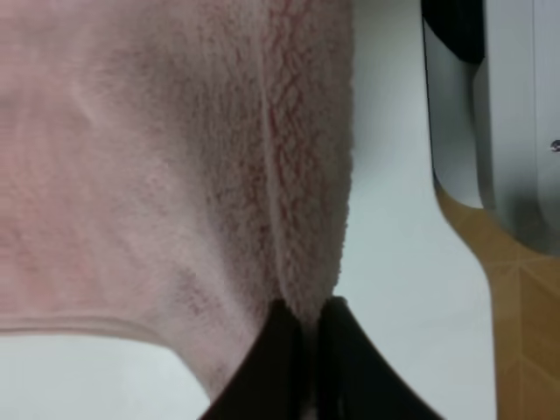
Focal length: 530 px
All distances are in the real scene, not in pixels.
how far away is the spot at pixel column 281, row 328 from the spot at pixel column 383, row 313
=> roughly 17.4 centimetres
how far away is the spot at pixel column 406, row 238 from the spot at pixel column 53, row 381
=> roughly 19.1 centimetres
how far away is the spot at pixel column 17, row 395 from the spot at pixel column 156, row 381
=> roughly 7.1 centimetres
